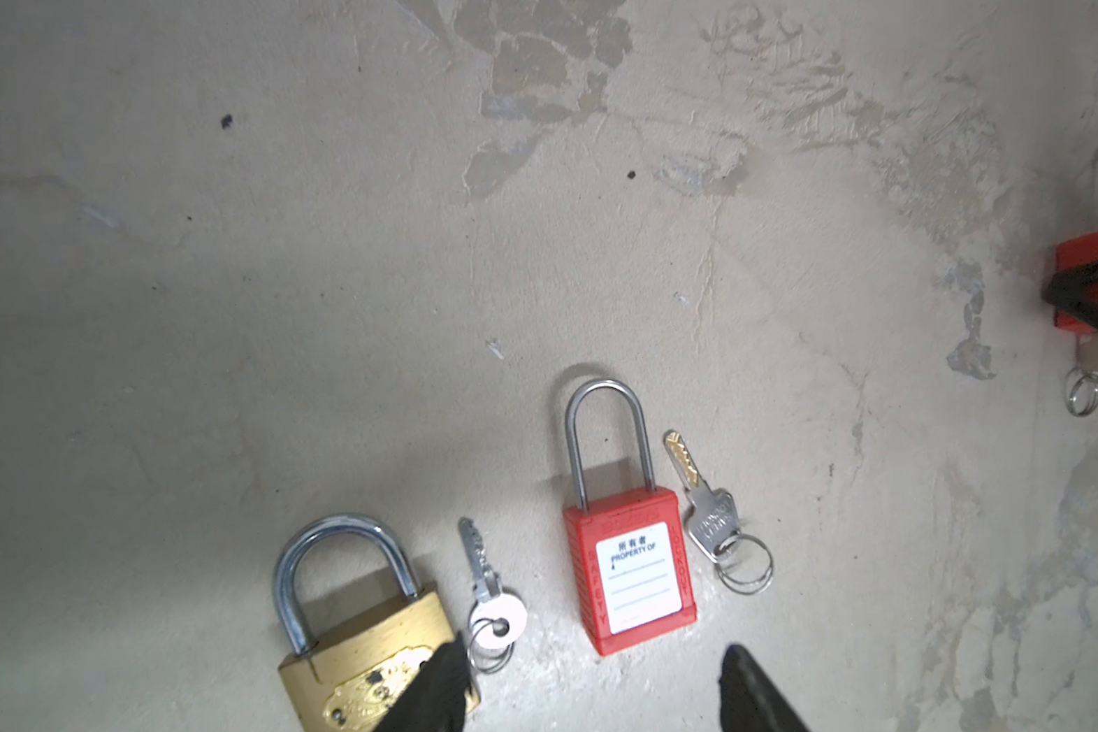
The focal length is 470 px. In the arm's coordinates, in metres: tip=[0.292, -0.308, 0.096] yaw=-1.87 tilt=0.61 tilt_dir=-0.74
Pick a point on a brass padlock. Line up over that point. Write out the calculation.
Brass padlock: at (356, 654)
Going straight down, the gripper lands at: (525, 573)
Gap right in the picture ≈ -0.053 m
Gap up in the picture ≈ -0.014 m
Picture right, in the arm's axes = (cos(yaw), sin(yaw)) = (cos(-1.87), sin(-1.87)) = (-0.295, -0.956)
Picture up, in the arm's axes = (-sin(yaw), cos(yaw)) = (0.956, -0.295)
Move = gap right · picture right + gap up · picture up = -0.053 · (-0.295, -0.956) + (-0.014) · (0.956, -0.295) = (0.002, 0.055) m
New position = tip + move = (0.292, -0.308) + (0.002, 0.055) = (0.294, -0.253) m
Distance to move = √(0.002² + 0.055²) = 0.055 m
Already lined up (within 0.02 m)? 0.055 ≥ 0.02, so no
